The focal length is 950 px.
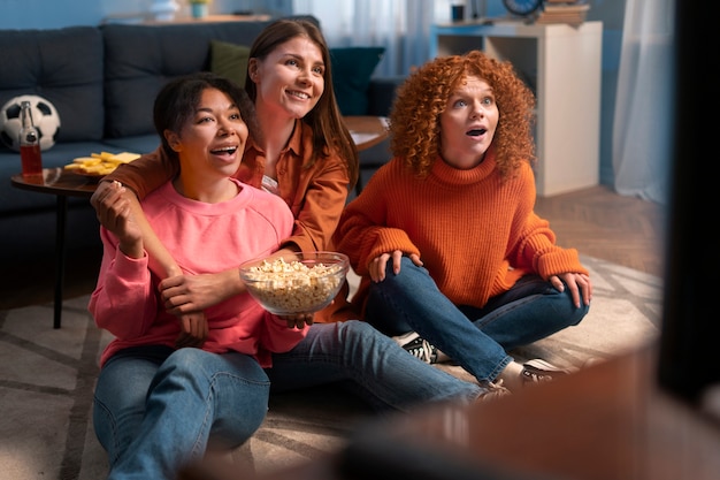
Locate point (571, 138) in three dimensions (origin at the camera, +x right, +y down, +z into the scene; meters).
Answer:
(0.95, -0.46, 4.28)

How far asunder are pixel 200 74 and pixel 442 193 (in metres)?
0.60

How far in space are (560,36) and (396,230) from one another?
7.52ft

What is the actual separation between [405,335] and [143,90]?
191cm

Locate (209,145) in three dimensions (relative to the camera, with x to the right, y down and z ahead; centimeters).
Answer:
(-29, -18, 185)

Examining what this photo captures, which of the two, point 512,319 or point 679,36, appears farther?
point 512,319

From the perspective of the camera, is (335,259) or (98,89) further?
(98,89)

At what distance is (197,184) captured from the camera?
6.19ft

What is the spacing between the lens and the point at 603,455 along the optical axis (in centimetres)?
41

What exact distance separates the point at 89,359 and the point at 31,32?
1683mm

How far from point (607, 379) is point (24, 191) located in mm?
2684

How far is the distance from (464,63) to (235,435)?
0.98m

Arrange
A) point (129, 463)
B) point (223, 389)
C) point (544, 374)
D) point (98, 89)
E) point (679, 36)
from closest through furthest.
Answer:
point (679, 36) → point (129, 463) → point (223, 389) → point (544, 374) → point (98, 89)

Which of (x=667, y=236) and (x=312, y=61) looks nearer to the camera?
(x=667, y=236)

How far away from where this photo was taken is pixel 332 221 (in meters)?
2.08

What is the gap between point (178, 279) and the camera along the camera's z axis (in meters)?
1.76

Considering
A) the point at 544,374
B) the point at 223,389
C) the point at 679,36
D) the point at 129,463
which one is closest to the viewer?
the point at 679,36

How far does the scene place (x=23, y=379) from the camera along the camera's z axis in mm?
2260

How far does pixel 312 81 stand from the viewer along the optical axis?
2.12 m

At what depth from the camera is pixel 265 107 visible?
2172mm

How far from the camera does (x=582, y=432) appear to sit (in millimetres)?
433

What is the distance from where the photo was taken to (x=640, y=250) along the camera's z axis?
3.32 m

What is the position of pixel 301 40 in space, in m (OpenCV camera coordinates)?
(-0.13, -0.45, 2.16)
